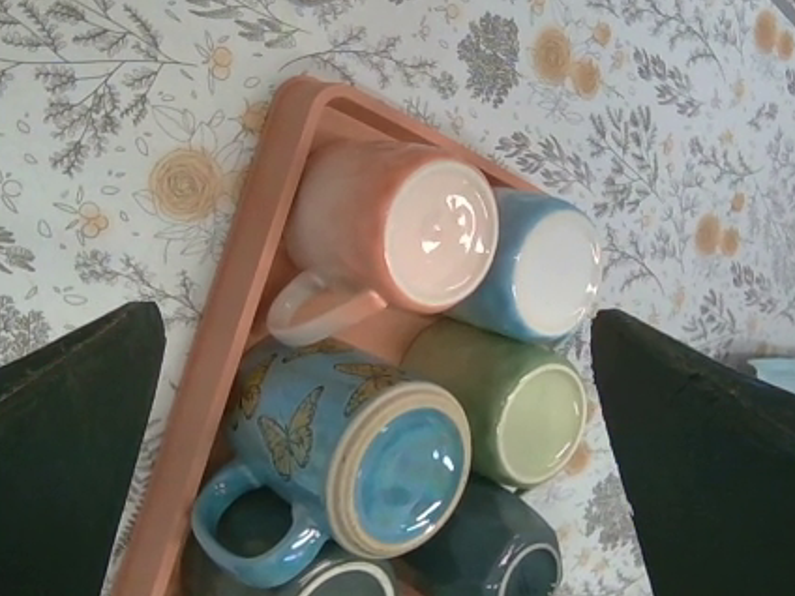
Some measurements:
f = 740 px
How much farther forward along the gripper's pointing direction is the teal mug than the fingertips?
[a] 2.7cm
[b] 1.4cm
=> [a]
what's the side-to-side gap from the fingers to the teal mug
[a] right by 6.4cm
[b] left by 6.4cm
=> [a]
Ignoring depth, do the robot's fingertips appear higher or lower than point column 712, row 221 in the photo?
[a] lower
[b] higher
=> [a]
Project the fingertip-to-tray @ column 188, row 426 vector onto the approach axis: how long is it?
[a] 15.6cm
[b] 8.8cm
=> [b]
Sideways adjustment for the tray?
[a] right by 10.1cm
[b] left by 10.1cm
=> [b]
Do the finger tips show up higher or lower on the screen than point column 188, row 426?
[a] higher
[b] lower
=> [a]
